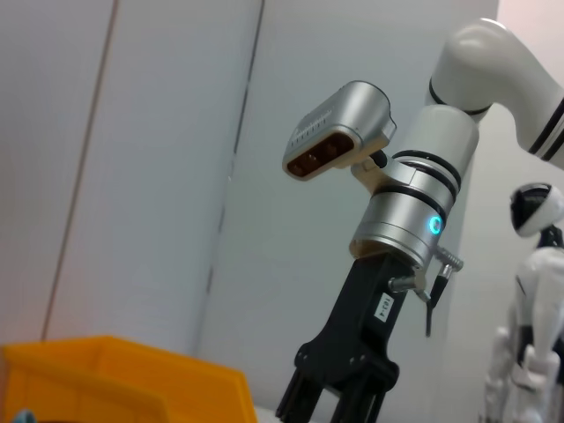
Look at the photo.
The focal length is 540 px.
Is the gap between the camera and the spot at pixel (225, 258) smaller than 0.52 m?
No.
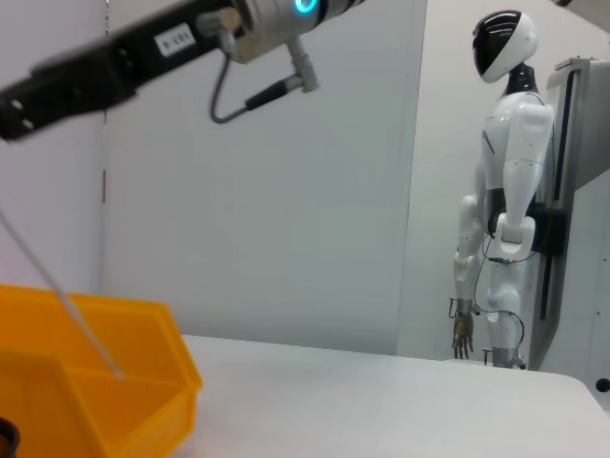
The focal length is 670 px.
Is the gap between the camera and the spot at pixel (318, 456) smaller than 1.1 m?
Yes.
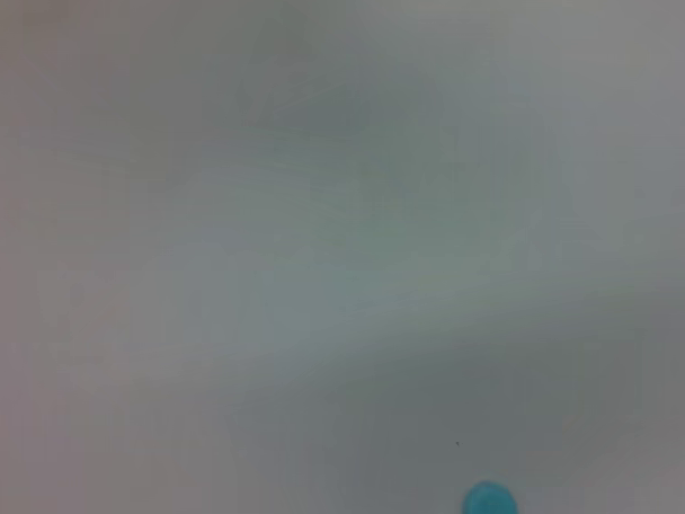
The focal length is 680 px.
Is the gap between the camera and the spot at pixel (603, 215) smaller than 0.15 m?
No.
